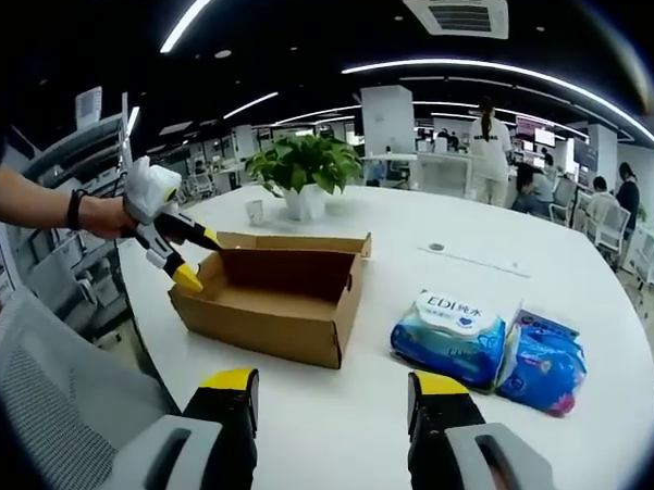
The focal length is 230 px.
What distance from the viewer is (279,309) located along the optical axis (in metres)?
0.38

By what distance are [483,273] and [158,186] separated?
594 millimetres

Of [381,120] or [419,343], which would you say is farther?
[381,120]

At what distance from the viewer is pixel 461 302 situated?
254 mm

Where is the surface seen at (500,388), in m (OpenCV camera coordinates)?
(0.207, 0.165, 0.175)

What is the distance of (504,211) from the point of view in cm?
78.4

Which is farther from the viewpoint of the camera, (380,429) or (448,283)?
(448,283)

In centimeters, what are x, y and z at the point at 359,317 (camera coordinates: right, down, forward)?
(5.1, 11.4, 34.5)

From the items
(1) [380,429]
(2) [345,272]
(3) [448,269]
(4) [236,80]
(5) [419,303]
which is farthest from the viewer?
(4) [236,80]

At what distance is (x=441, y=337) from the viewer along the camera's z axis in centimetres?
22.4

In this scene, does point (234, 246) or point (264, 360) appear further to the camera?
point (234, 246)

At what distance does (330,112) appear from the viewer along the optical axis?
5.26 metres

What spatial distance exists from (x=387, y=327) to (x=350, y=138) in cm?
592.2

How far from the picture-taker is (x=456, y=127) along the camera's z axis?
4.89 metres

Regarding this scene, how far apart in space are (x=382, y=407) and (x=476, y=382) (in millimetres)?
117

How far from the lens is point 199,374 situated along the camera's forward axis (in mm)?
257

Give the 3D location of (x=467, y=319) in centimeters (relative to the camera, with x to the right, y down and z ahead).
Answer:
(16.4, 8.4, 22.2)

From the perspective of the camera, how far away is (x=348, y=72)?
3597 millimetres

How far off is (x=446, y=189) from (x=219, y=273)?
1.83m

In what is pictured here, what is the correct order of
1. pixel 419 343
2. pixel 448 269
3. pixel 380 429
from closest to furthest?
pixel 380 429 → pixel 419 343 → pixel 448 269

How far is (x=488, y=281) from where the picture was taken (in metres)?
0.38

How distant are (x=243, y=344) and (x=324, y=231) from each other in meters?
0.44

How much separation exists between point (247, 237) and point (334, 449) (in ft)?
1.62
